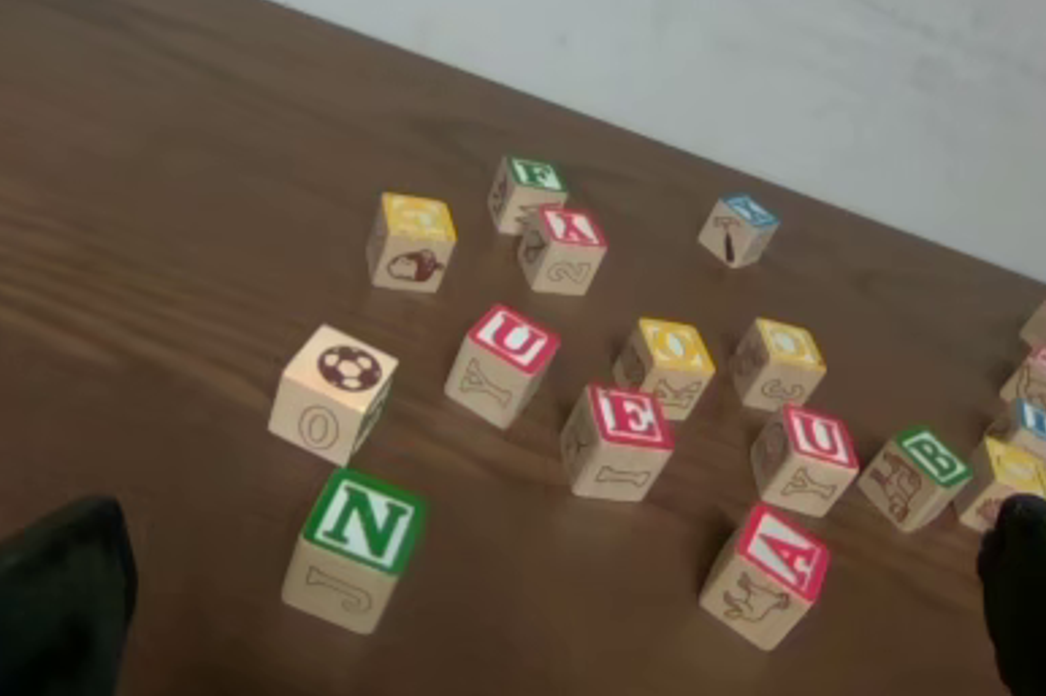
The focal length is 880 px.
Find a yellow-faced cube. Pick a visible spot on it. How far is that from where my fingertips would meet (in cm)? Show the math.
Where the fingertips would meet: at (542, 547), depth: about 9.5 cm
Yellow-faced cube: at (667, 369), depth: about 36.6 cm
Ahead = object depth - fingertip depth = 36.6 - 9.5 = 27.1 cm
Right of the fingertips: about 4.9 cm
Down from the fingertips: about 2.2 cm
Distance = sqrt(ahead^2 + right^2 + down^2) = sqrt(27.1^2 + 4.9^2 + 2.2^2) = 27.6 cm
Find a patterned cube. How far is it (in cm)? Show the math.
Pixel: (800, 453)
Edge pixels: (755, 446), (856, 477)
Span in the image = sqrt((856 - 755)^2 + (477 - 446)^2) = 106 px
Actual span: about 4.1 cm
Distance from the camera = focal length * actual span / span in the image = 880 * 4.1 / 106 = 34.0 cm
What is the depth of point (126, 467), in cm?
27.3
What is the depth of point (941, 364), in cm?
51.7
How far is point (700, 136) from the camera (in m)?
0.64
